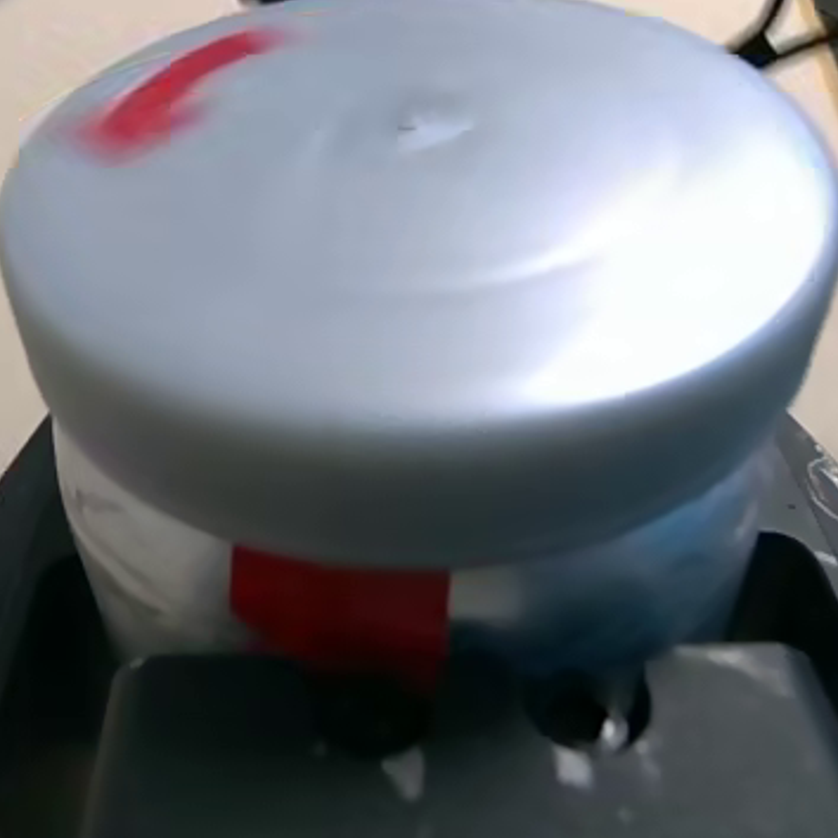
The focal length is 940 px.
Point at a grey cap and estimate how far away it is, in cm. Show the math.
Pixel: (420, 275)
Edges: (5, 278), (834, 278)
Size in the image = 834 - 5 = 829 px
Real size: about 5.5 cm
Depth = focal length * real size / size in the image = 940 * 5.5 / 829 = 6.2 cm
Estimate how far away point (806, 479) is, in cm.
7.8
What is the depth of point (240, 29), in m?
0.09
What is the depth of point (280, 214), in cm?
6.4
